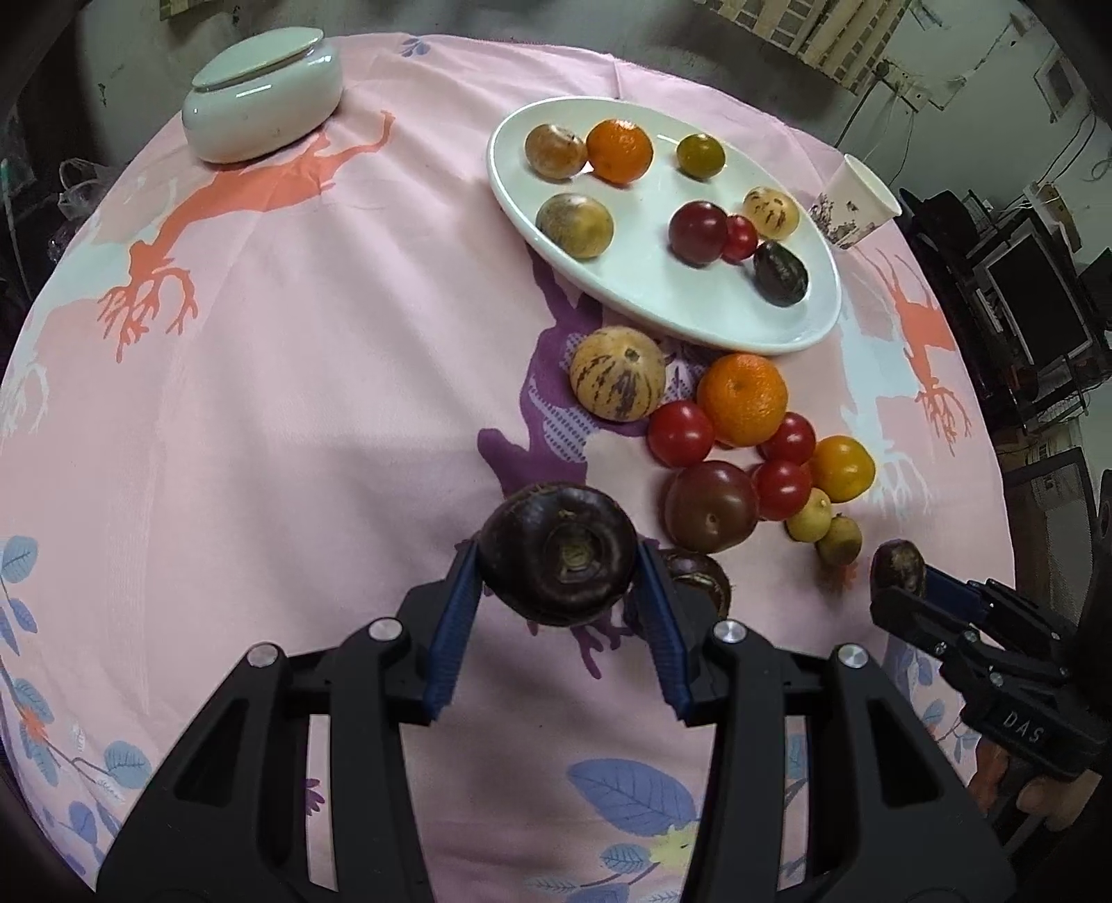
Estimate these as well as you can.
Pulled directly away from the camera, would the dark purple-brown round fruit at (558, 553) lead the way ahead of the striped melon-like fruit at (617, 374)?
No.

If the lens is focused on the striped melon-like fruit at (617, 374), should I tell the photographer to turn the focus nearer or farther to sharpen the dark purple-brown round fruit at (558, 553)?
Nearer.

